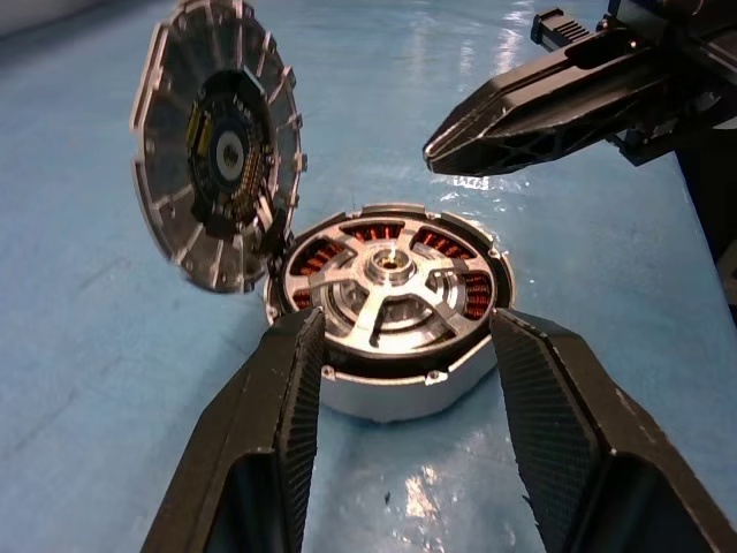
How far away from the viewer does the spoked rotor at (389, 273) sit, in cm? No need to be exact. It's about 17 cm away.
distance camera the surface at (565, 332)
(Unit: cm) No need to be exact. Looks like 8 cm.
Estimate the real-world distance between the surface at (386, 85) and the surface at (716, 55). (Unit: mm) approx 306 mm
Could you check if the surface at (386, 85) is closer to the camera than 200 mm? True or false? False
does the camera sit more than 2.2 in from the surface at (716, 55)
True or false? True
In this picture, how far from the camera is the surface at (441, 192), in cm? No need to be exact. 27 cm from the camera.
